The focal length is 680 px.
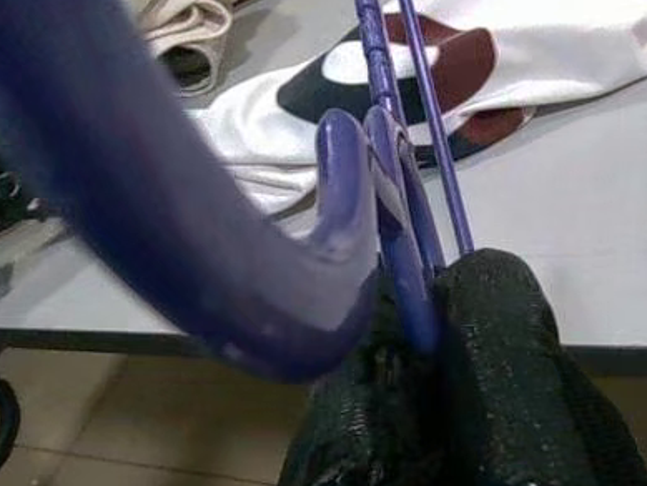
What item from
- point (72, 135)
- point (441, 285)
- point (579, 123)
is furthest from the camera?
point (579, 123)

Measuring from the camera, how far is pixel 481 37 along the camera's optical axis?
0.977 ft

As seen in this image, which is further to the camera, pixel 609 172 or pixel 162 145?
pixel 609 172

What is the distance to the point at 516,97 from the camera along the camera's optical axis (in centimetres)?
29.9

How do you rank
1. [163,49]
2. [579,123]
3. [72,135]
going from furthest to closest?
[163,49]
[579,123]
[72,135]

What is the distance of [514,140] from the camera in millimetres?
302

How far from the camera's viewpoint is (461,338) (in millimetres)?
68

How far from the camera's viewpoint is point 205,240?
57 millimetres

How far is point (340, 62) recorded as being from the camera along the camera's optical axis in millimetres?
311

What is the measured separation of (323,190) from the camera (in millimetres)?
73

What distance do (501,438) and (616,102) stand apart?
0.961 feet

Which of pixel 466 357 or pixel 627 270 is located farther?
pixel 627 270

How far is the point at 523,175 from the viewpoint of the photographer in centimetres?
28.3

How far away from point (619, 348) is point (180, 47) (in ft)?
1.066

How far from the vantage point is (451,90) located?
0.300 metres

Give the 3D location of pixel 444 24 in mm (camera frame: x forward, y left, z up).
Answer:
(304, -56, 100)

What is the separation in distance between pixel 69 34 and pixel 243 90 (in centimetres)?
29.5

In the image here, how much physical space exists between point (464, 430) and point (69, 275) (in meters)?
0.356

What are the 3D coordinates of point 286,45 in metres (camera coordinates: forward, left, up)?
(0.421, 0.022, 0.122)

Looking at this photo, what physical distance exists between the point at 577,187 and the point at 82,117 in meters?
0.250

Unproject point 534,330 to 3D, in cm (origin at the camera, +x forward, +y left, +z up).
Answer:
(6.7, -2.2, -0.9)

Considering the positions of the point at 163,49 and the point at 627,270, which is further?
the point at 163,49

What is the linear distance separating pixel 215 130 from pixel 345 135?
0.873ft
